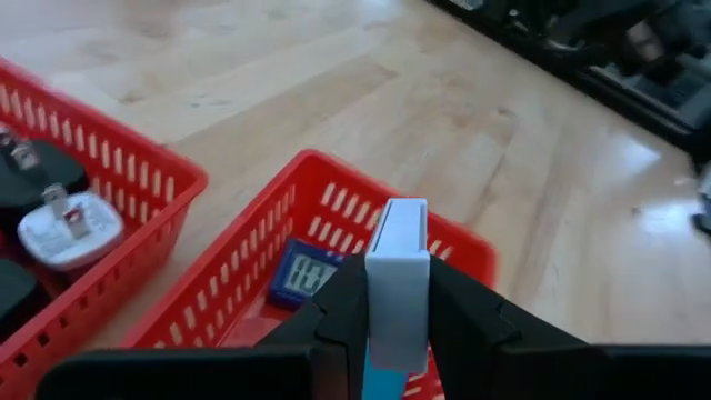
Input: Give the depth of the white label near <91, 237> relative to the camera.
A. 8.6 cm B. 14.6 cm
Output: B
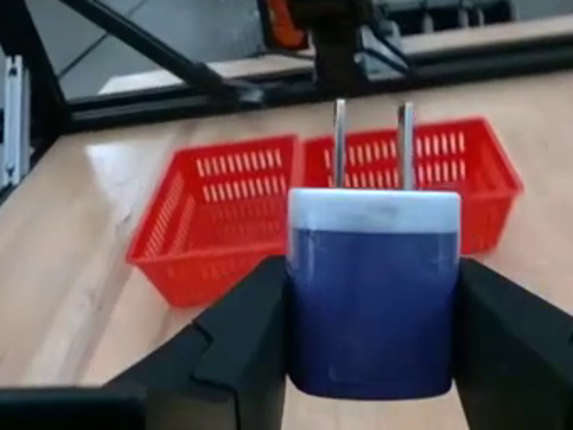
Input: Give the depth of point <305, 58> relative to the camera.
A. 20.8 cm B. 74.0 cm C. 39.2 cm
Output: B
